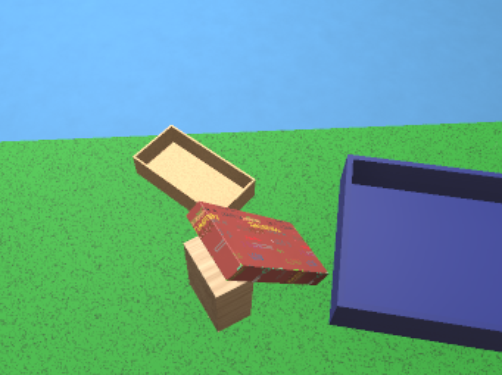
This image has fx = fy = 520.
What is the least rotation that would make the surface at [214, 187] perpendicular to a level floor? Approx. 90 deg
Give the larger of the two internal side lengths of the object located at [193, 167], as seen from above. Approx. 4.3 inches
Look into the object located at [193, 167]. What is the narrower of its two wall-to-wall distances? Approx. 2.1 inches
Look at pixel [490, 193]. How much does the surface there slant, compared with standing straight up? Approx. 1 deg
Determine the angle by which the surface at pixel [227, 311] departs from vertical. Approx. 0 deg
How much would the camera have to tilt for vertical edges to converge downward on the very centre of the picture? Approx. 37 deg
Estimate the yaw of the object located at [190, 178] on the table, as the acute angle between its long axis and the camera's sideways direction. Approx. 39 deg
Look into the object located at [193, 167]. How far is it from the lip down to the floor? Approx. 0.9 inches
